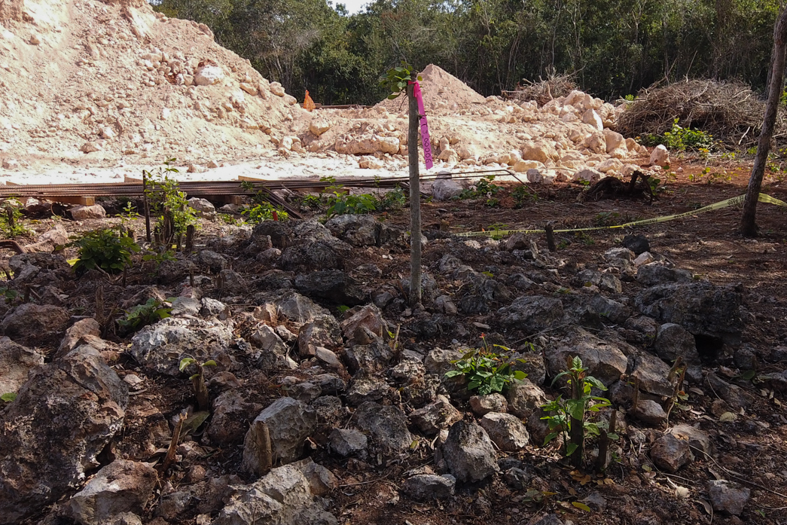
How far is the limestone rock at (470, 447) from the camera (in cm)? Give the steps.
Endpoints: (454, 423), (482, 479)
Actual size ≈ 25.8 cm
Size in the image = sqrt((482 - 454)^2 + (479 - 423)^2) = 63 px
Focal length ≈ 650 px
Depth = focal length * actual size / size in the image = 650 * 25.8 / 63 = 266.2 cm
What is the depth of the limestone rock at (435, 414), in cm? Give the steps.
Endpoints: (417, 428), (452, 405)
Actual size ≈ 19.1 cm
Size in the image = sqrt((452 - 417)^2 + (428 - 405)^2) = 42 px
Depth = focal length * actual size / size in the image = 650 * 19.1 / 42 = 295.6 cm
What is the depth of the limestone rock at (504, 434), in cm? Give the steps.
Endpoints: (490, 412), (518, 450)
Actual size ≈ 21.3 cm
Size in the image = sqrt((518 - 490)^2 + (450 - 412)^2) = 47 px
Depth = focal length * actual size / size in the image = 650 * 21.3 / 47 = 294.6 cm
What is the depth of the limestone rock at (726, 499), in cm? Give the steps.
Endpoints: (709, 494), (750, 494)
Actual size ≈ 17.1 cm
Size in the image = 750 - 709 = 41 px
Depth = focal length * actual size / size in the image = 650 * 17.1 / 41 = 271.1 cm
